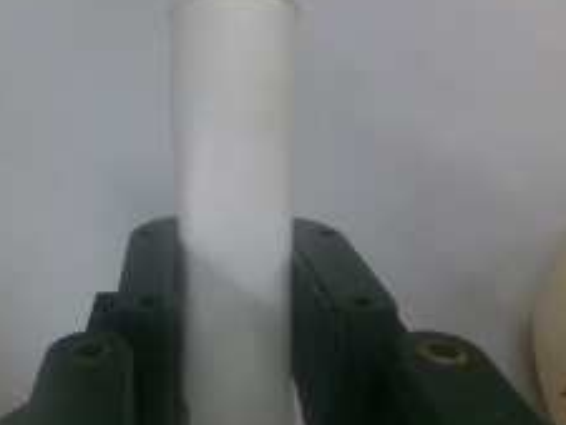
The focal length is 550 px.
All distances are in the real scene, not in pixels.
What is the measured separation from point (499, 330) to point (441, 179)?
0.048m

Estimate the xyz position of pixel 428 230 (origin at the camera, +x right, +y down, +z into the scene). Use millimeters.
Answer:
(42, 5, 173)

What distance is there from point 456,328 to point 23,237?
0.431 ft

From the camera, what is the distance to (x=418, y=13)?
0.691ft

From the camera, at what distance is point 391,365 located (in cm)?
7.1

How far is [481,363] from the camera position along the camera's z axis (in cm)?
7.1

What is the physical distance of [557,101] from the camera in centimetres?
19.5

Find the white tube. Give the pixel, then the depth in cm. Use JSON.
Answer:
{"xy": [237, 182], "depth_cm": 8.2}

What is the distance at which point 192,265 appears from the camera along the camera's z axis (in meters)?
0.081

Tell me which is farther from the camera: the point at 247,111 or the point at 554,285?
the point at 554,285

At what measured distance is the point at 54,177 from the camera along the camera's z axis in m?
0.174

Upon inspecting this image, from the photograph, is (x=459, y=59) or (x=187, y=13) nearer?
(x=187, y=13)

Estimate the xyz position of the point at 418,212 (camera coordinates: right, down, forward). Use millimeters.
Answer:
(40, 0, 175)

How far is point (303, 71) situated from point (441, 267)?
82 millimetres

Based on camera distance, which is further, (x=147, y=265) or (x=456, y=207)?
(x=456, y=207)

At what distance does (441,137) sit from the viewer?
0.615 feet

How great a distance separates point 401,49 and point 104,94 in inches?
4.17

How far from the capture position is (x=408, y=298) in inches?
6.42
